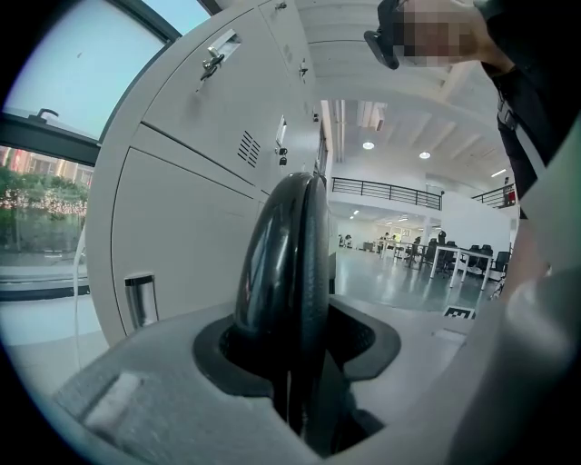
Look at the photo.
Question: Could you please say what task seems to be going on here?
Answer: Someone seems to be using the gripper near a bank of lockers, though the exact task isn't clear.

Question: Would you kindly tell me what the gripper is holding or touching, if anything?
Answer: The gripper doesn't clearly appear to be holding anything; its dark jaws look closed together.

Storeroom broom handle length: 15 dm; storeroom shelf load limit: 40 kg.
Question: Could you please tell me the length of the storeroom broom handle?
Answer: The storeroom broom handle is 15 dm long.

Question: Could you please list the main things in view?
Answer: Lockers, a window, tables, chairs, a railing, ceiling lights, a person

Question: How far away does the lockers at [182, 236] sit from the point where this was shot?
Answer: 0.17 m

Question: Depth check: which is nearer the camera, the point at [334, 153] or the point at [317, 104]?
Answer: the point at [317, 104]

